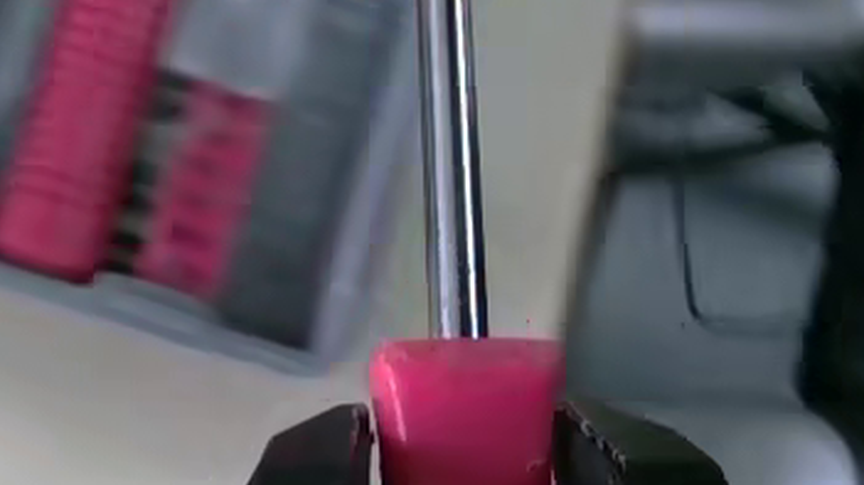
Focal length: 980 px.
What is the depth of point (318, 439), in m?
0.09
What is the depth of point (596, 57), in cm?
26.7
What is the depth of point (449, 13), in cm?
10.4
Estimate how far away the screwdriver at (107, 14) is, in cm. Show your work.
Physical size ≈ 2.2 cm
Endpoints: (60, 0), (161, 32)
Size in the image = √((161 - 60)² + (32 - 0)²) = 106 px
Depth = focal length × physical size / size in the image = 980 × 2.2 / 106 = 20.3 cm
